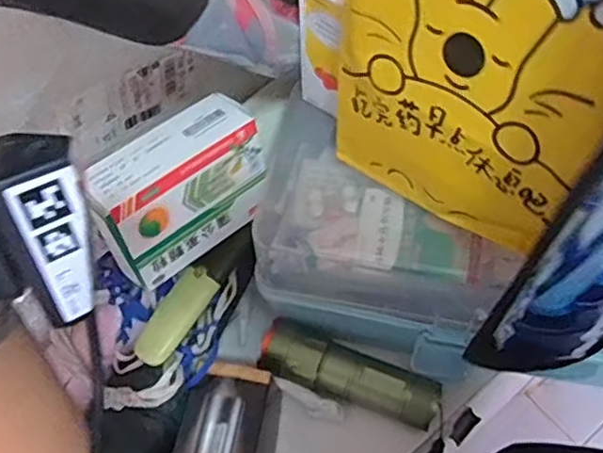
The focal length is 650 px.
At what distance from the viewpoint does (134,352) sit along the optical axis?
0.54 metres

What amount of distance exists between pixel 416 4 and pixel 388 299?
24.7 cm

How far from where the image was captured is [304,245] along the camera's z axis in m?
0.52

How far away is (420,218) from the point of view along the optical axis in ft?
1.67

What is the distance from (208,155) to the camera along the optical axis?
1.622 feet

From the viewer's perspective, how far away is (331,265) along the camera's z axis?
1.690 ft

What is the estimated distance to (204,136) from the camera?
0.50 m

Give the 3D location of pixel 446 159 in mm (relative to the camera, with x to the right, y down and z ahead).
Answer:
(93, -43, 416)

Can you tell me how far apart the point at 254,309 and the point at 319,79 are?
0.23 m

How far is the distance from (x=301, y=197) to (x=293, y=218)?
2.1 centimetres

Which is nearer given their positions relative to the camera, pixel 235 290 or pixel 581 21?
pixel 581 21

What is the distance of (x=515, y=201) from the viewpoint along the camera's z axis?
40.1 cm

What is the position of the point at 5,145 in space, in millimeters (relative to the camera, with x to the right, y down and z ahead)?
(-104, -28, 228)

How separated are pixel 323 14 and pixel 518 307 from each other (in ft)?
0.77

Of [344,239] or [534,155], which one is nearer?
[534,155]

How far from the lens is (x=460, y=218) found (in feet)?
1.51

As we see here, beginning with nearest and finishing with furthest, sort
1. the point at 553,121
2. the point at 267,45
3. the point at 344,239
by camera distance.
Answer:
the point at 553,121, the point at 267,45, the point at 344,239

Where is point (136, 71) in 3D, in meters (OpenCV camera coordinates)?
(-0.130, -0.123, 0.513)

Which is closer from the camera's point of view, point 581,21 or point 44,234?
point 44,234

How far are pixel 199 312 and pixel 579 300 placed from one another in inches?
12.33

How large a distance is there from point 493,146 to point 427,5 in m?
0.09

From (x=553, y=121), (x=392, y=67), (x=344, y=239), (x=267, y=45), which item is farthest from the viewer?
(x=344, y=239)

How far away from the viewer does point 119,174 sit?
487 millimetres
